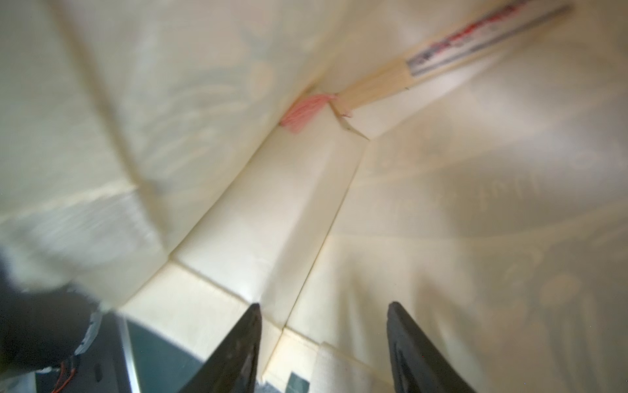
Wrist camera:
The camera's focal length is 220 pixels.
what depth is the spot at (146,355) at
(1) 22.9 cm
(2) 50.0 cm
1

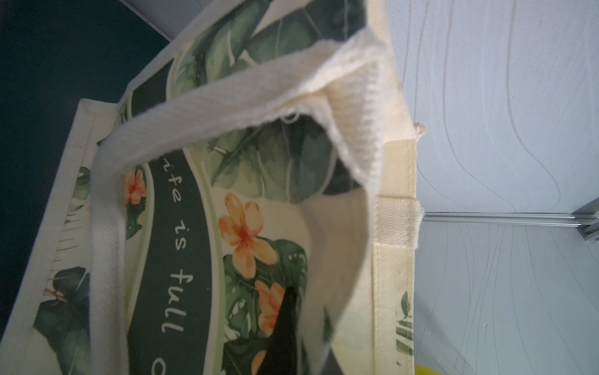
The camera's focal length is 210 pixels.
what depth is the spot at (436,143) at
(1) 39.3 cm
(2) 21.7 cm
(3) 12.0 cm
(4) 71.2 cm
1

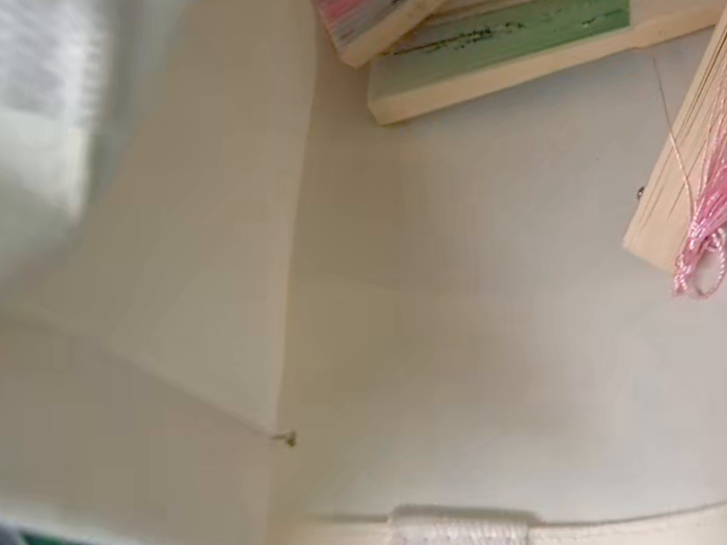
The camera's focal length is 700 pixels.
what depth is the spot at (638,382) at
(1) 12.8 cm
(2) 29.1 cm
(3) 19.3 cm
3

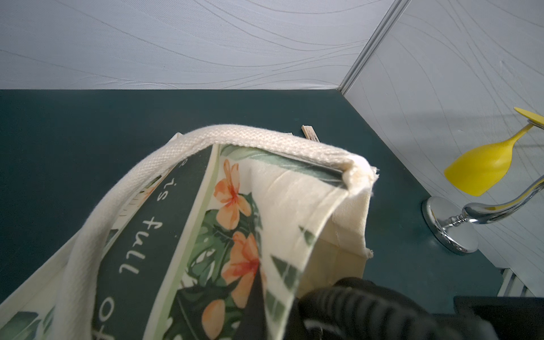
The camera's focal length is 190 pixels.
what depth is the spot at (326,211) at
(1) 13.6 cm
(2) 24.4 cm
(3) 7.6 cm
3

